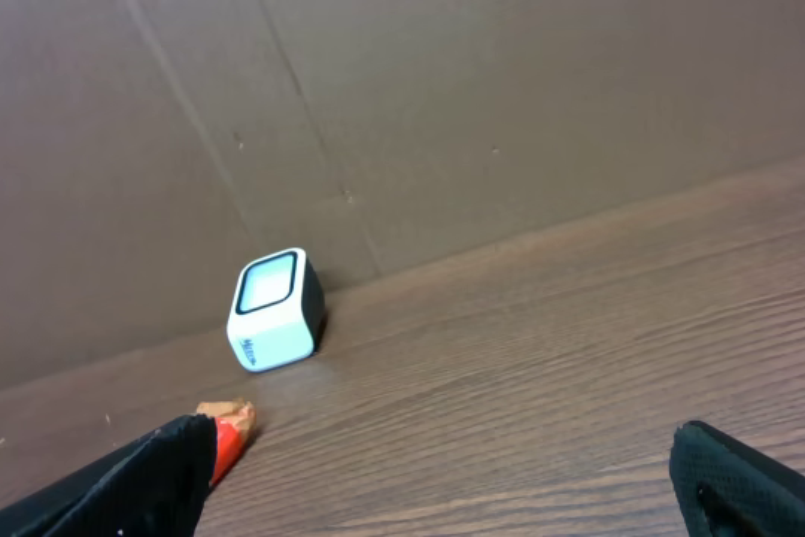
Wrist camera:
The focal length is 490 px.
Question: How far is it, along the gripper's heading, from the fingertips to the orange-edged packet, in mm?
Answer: 275 mm

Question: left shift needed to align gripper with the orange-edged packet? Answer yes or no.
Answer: yes

